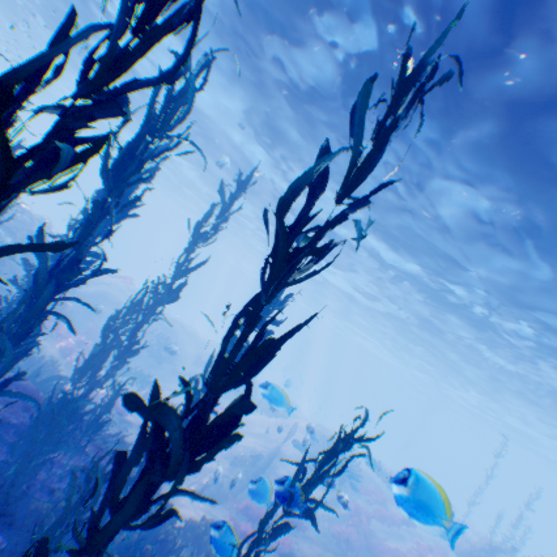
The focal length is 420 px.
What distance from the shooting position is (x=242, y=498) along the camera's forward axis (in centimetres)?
1659

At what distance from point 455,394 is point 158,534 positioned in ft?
153

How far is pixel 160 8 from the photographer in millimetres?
2586

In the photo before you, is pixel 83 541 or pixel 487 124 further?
pixel 487 124

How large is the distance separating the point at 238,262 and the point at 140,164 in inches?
2705

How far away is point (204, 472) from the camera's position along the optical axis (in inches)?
665

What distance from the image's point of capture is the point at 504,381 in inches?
1123

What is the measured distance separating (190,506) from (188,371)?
14.1 meters

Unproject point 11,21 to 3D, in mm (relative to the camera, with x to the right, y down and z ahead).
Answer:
(-17273, -16676, 29114)

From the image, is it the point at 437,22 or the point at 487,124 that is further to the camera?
the point at 487,124

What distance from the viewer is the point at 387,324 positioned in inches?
1488

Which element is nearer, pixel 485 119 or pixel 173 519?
pixel 485 119

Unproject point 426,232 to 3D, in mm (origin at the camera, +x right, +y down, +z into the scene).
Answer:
(5871, -1797, 16101)

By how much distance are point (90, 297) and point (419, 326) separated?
22.1 m

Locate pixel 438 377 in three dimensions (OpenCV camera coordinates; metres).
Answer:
(18.11, 11.16, 45.53)

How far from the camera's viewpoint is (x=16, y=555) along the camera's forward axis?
7029mm

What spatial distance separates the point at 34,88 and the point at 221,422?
2506 millimetres

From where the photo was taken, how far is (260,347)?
2.96 meters

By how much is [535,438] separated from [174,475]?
48721 millimetres

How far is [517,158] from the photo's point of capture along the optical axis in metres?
9.64

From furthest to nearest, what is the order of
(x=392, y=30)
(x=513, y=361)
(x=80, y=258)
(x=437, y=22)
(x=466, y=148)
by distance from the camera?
(x=513, y=361), (x=466, y=148), (x=392, y=30), (x=437, y=22), (x=80, y=258)

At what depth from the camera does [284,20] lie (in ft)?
36.0

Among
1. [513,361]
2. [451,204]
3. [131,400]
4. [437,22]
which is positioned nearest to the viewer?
[131,400]
